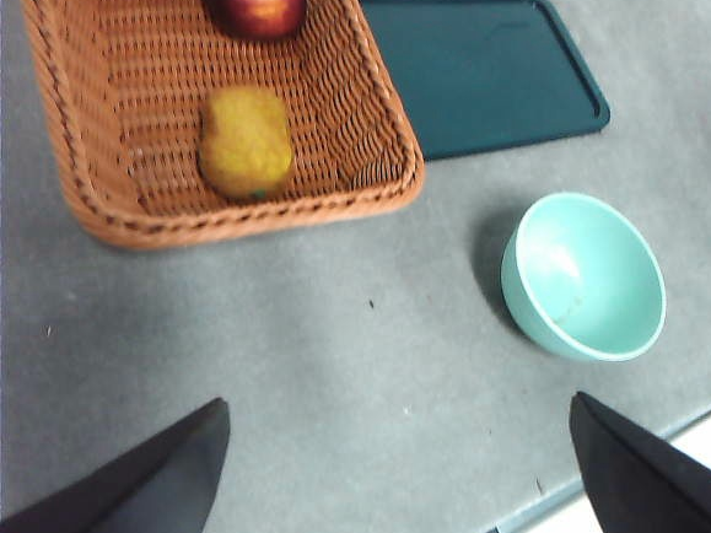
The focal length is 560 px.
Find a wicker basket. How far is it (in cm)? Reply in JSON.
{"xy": [129, 54], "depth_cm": 36.0}
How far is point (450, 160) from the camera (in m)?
0.444
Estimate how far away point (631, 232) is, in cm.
41.1
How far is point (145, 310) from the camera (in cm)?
31.3
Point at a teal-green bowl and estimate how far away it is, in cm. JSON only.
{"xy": [582, 279], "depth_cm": 44.6}
